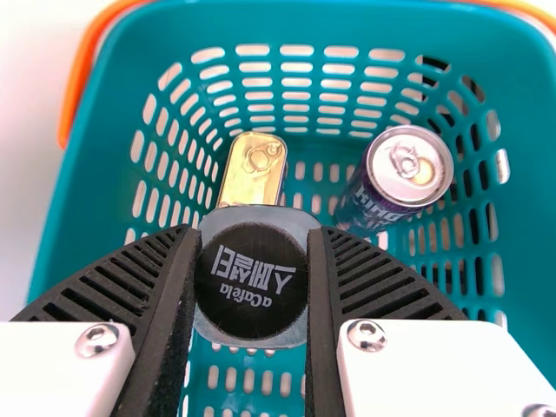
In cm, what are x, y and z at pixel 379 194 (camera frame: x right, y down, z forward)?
(6.4, -0.6, 21.6)

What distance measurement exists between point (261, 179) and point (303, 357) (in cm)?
18.2

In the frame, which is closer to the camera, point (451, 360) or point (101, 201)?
point (451, 360)

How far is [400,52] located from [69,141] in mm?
231

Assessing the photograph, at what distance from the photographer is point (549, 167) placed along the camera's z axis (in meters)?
0.173

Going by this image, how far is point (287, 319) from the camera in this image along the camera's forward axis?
0.362 ft

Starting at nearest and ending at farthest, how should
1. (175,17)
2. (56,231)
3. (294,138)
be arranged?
(56,231)
(175,17)
(294,138)

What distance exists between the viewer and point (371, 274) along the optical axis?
0.095 m

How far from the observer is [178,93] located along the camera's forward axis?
27.4cm

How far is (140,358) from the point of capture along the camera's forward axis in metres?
0.069

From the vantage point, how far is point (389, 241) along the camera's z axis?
1.171ft

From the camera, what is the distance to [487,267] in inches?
8.44

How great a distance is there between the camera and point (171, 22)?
0.227m

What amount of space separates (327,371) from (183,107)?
0.866 ft

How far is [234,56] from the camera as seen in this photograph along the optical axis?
0.270 metres

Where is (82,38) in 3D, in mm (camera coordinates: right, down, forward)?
(-114, -96, 195)

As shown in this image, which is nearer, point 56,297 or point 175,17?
point 56,297

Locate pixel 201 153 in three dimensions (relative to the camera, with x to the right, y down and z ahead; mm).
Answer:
(-75, -49, 332)

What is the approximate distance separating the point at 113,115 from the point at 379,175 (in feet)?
0.556

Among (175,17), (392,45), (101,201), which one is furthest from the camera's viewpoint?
(392,45)

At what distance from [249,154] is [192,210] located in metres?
0.079

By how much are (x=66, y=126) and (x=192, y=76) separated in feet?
0.390

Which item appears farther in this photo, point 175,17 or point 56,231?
point 175,17
